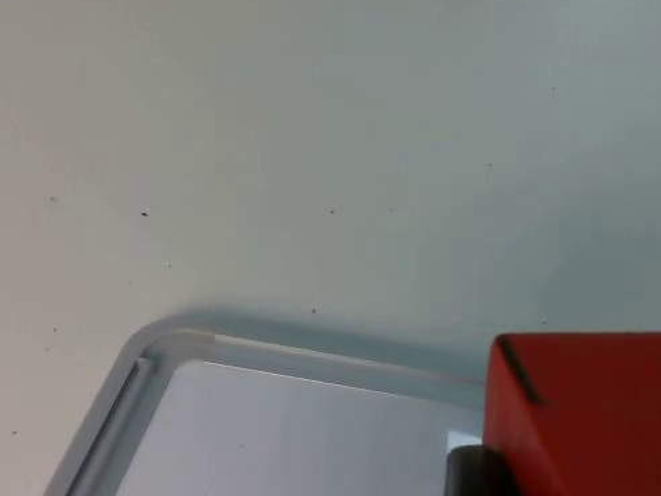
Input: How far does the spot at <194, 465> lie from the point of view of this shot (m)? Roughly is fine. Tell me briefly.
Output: The spot at <194, 465> is at a depth of 0.23 m.
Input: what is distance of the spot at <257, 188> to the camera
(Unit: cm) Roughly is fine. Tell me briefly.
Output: Seen from the camera, the spot at <257, 188> lies at a depth of 34 cm.
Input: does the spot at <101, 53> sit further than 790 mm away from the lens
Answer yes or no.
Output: no
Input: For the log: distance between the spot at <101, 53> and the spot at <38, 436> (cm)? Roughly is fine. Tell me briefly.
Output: Between the spot at <101, 53> and the spot at <38, 436>, the distance is 24 cm.
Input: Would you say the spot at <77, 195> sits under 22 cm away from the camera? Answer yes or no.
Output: no
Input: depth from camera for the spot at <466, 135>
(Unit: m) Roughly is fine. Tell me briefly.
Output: From where the picture was taken, the spot at <466, 135> is about 0.37 m away.
